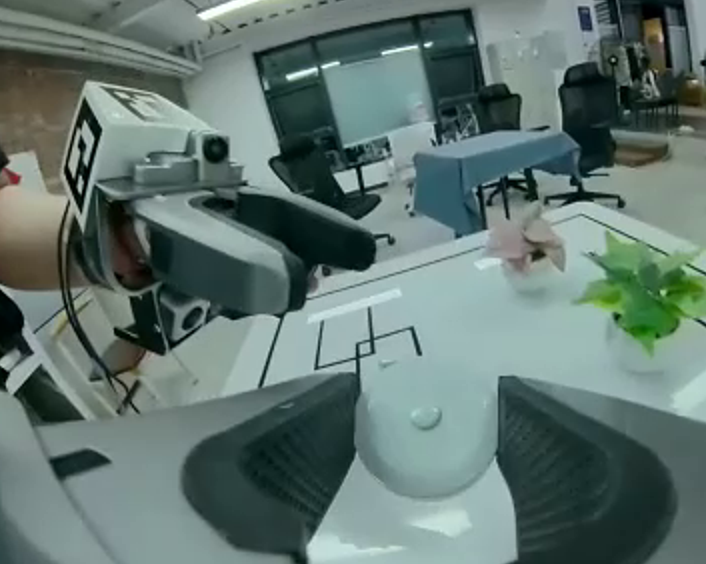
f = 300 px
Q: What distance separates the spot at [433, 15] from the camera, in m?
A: 3.576m
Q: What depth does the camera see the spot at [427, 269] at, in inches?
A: 17.1in
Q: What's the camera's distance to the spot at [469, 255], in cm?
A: 42.5cm
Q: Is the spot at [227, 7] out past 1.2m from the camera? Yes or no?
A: yes
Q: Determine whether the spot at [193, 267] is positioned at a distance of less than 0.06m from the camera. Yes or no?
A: no
